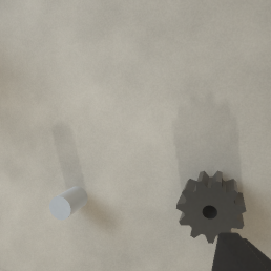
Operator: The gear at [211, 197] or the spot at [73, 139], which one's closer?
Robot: The gear at [211, 197]
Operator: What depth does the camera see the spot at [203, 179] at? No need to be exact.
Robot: Approximately 15 centimetres
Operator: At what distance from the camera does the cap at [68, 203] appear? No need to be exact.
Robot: Approximately 16 centimetres
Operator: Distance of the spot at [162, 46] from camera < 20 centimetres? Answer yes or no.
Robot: Yes
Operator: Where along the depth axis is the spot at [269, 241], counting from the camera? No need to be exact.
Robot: Approximately 16 centimetres
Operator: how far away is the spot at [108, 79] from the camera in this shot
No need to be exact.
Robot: Approximately 17 centimetres
